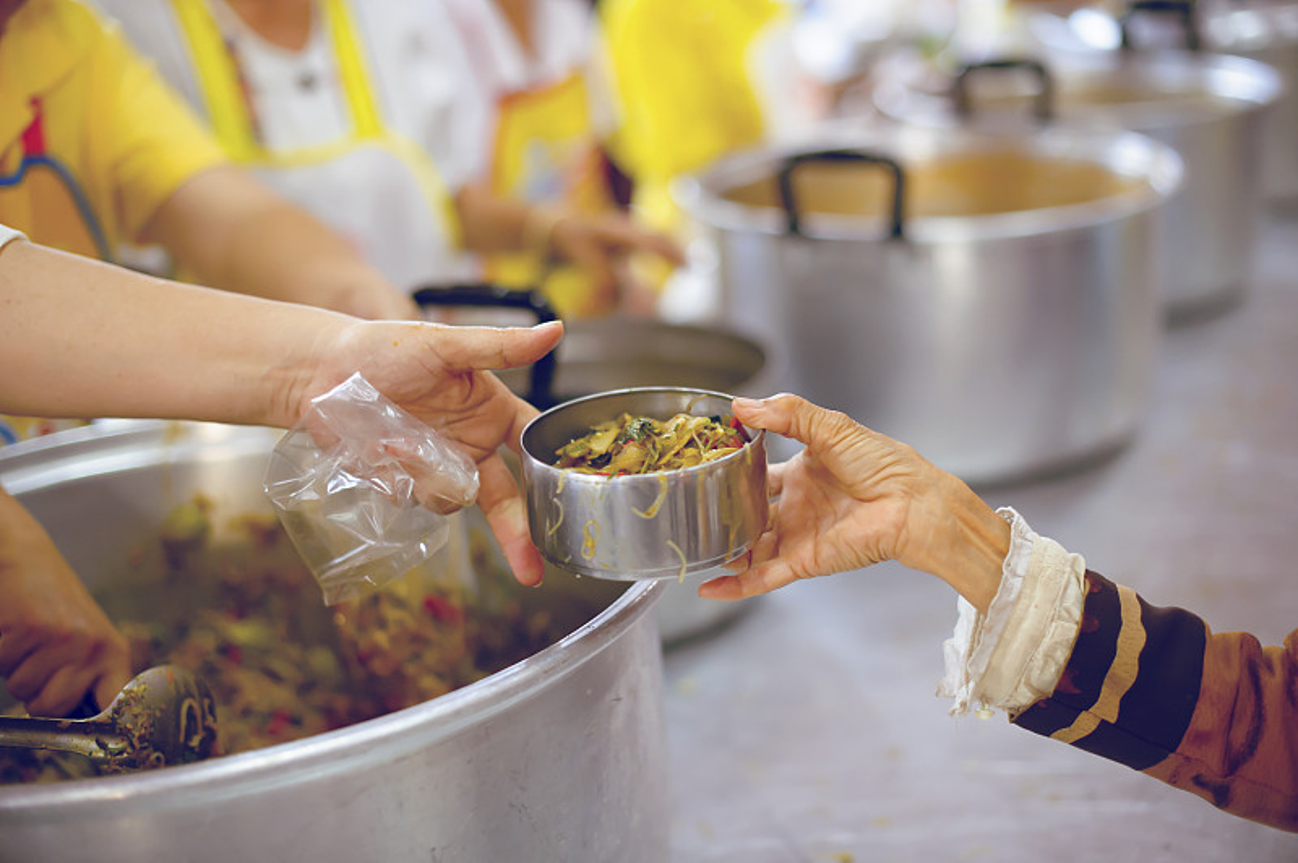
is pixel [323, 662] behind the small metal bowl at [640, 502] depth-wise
yes
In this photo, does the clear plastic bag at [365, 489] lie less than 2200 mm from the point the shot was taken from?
yes
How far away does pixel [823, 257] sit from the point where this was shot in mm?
1436 mm
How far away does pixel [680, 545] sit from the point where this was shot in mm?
851 mm
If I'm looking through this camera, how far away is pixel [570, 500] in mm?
855 mm
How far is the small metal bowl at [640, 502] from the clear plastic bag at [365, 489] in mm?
205 mm
